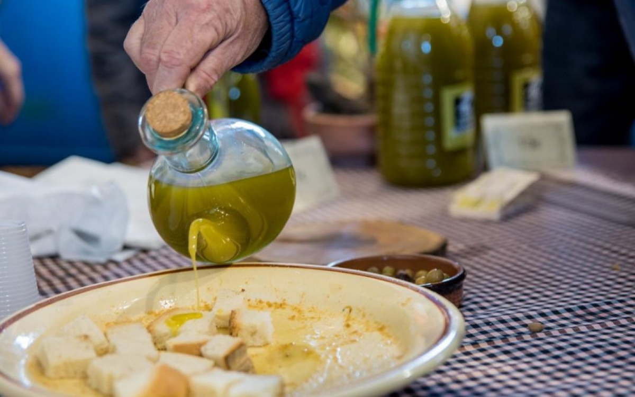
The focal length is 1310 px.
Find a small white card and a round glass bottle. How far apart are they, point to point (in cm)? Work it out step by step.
Small white card: pixel (529, 140), depth ≈ 153.0 cm
Round glass bottle: pixel (214, 180), depth ≈ 99.2 cm
Gap in the image plane ≈ 33.1 cm
Depth gap = 153.0 - 99.2 = 53.8 cm
Straight-line distance = √(gap in the image plane² + depth gap²) = √(33.1² + 53.8²) = 63.2 cm
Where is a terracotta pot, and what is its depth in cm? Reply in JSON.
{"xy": [342, 132], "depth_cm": 162.8}
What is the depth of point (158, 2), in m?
1.051
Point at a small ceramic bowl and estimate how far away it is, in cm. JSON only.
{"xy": [417, 264], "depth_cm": 108.6}
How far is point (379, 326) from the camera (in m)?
0.953
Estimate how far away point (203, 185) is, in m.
0.990
